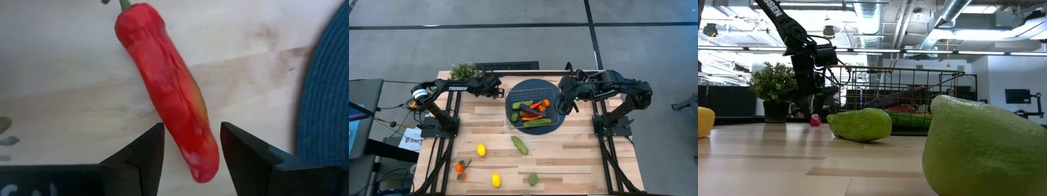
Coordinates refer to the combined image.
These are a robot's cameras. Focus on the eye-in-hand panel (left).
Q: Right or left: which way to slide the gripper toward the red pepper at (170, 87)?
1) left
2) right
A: 1) left
